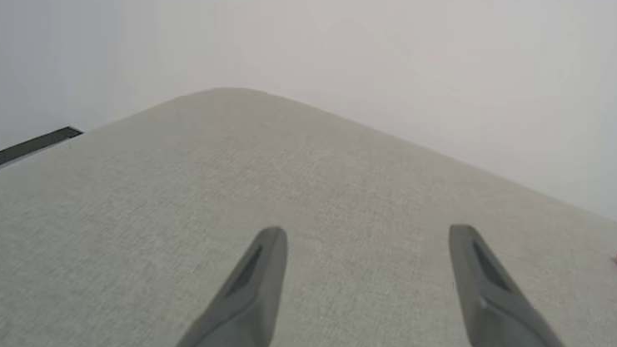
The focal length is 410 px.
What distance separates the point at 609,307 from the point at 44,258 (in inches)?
15.98

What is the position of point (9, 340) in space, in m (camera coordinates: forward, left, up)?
(0.221, 0.148, -0.083)

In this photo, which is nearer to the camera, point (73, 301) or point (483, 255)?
point (483, 255)

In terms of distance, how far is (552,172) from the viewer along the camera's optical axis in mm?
676

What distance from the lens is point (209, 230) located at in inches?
11.76

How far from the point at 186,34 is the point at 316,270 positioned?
26.22 inches

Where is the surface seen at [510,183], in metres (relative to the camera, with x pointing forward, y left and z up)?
(0.471, -0.246, -0.013)

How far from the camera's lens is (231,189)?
1.132ft

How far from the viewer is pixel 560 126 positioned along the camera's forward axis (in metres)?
0.64

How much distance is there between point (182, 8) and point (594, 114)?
754 millimetres

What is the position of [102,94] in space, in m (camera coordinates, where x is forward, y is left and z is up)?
(0.934, 0.435, 0.169)

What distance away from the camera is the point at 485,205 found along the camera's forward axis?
401mm

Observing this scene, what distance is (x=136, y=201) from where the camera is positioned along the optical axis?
1.029 feet

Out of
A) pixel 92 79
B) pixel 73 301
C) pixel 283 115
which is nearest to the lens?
pixel 73 301

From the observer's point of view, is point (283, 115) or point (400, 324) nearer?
point (400, 324)

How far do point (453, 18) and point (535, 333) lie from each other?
0.65 m

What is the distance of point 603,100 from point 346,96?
0.44 metres

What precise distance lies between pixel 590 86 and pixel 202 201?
62.0 centimetres

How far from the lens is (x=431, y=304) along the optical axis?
0.893ft

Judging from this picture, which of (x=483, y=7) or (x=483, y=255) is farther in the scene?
(x=483, y=7)

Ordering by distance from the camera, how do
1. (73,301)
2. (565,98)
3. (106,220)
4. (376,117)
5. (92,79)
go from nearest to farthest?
(73,301), (106,220), (565,98), (376,117), (92,79)

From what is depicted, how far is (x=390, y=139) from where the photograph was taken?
20.07 inches

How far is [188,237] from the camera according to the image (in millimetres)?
290
